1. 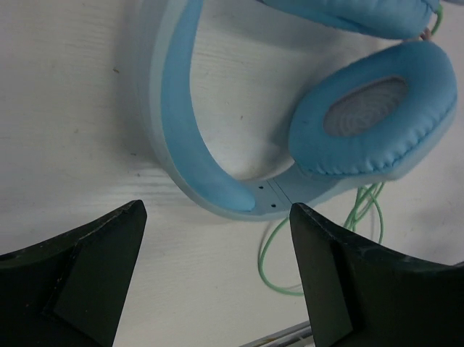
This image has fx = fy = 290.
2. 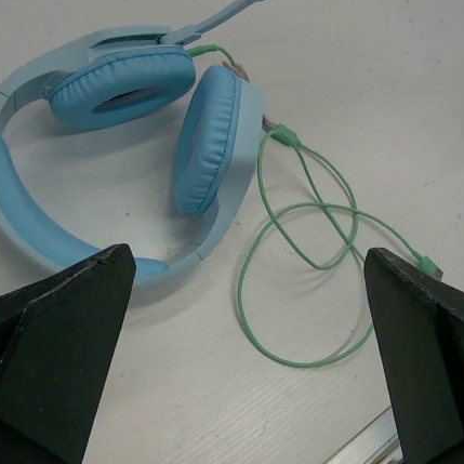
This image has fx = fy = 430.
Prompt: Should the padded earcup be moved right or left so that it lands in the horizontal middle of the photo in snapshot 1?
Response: Left.

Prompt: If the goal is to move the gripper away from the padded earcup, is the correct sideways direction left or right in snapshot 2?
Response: Right.

